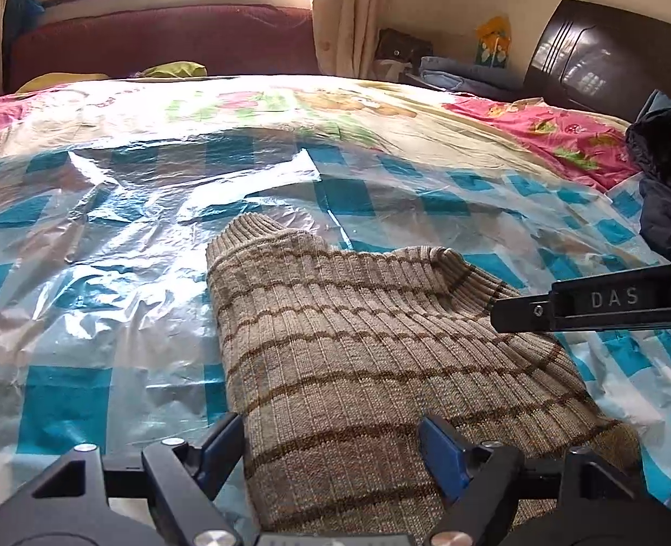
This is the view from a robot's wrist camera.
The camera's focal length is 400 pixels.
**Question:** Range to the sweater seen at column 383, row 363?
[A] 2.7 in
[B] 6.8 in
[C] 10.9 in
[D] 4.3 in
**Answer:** [B] 6.8 in

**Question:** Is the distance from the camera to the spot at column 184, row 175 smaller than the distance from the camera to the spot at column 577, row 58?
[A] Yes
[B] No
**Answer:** [A] Yes

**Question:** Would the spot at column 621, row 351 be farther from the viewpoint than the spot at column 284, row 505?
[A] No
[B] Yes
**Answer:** [B] Yes

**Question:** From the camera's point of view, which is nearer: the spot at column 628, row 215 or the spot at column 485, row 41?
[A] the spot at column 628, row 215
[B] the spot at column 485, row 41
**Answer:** [A] the spot at column 628, row 215

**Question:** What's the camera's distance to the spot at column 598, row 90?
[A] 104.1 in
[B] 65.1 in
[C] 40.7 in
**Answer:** [C] 40.7 in

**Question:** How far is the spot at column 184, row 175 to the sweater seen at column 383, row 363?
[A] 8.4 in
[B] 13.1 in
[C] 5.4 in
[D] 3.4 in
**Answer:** [B] 13.1 in

